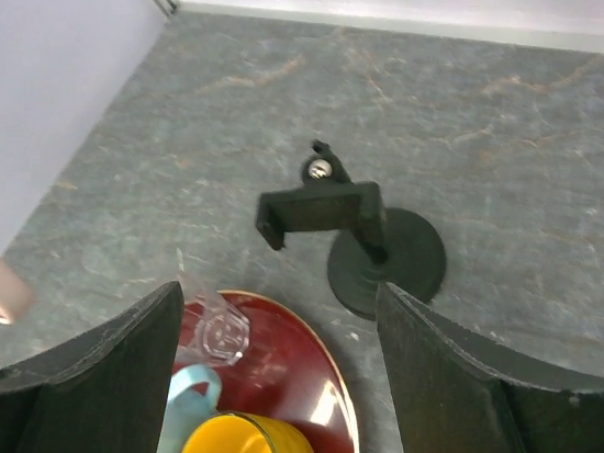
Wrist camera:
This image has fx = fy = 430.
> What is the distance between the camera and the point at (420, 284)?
Seen from the camera, the point at (420, 284) lies at a depth of 15.0 inches.
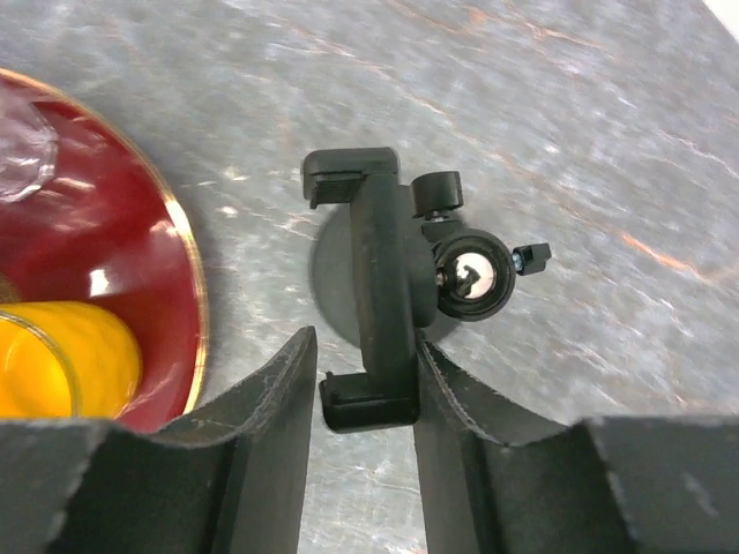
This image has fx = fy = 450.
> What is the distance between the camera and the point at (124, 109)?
Seen from the camera, the point at (124, 109) lies at a depth of 11.3 inches.
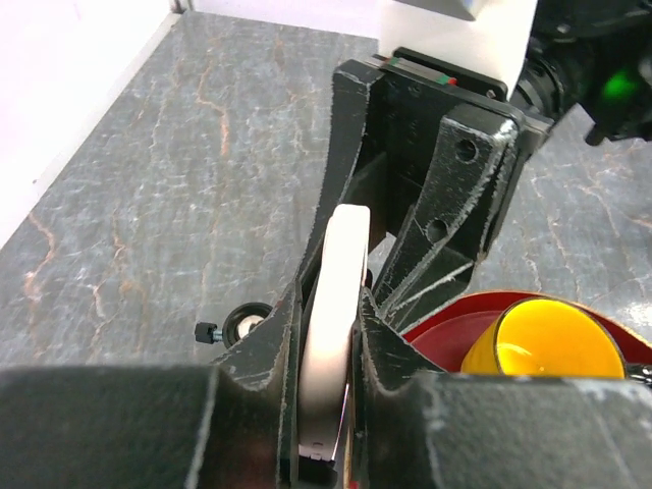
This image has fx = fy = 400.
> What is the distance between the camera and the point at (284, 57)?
Seen from the camera, the point at (284, 57) lies at a depth of 22.7 inches.
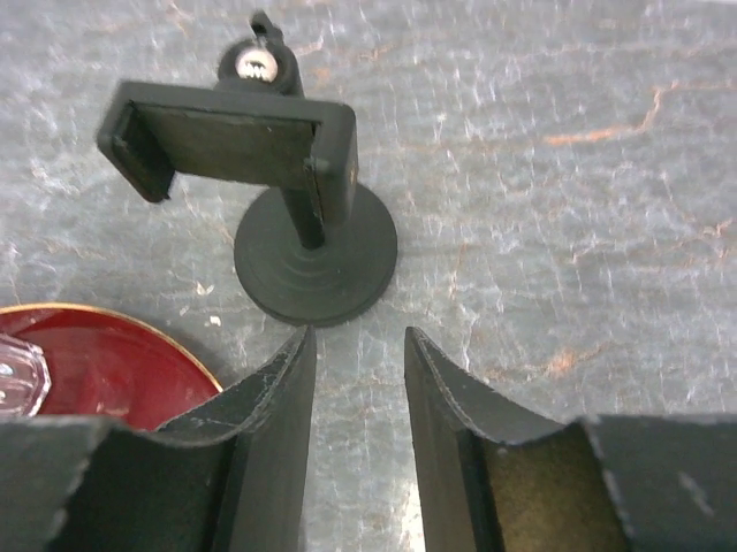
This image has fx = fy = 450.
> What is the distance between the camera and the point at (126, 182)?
Seen from the camera, the point at (126, 182) lies at a depth of 13.3 inches.
